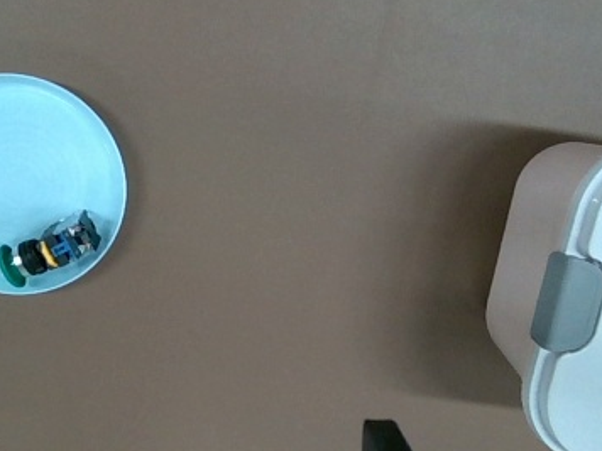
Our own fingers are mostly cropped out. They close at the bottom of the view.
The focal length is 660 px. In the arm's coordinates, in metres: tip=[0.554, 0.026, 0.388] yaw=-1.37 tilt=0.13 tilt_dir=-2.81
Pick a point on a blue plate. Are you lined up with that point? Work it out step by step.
Blue plate: at (9, 154)
Going straight down, the gripper lands at: (193, 158)
Error right in the image ~ -0.154 m
Error up in the image ~ 0.008 m
Image right, in the arm's axes = (cos(yaw), sin(yaw)) = (cos(-1.37), sin(-1.37)) = (0.199, -0.980)
Image up, in the arm's axes = (-sin(yaw), cos(yaw)) = (0.980, 0.199)
Move = error right * image right + error up * image up = -0.154 * (0.199, -0.980) + 0.008 * (0.980, 0.199) = (-0.023, 0.153) m
Goal = tip + move = (0.554, 0.026) + (-0.023, 0.153) = (0.531, 0.179) m
Length of the move = sqrt((-0.023)**2 + 0.153**2) = 0.155 m
Lined up (within 0.02 m)? 0.155 >= 0.02, so no
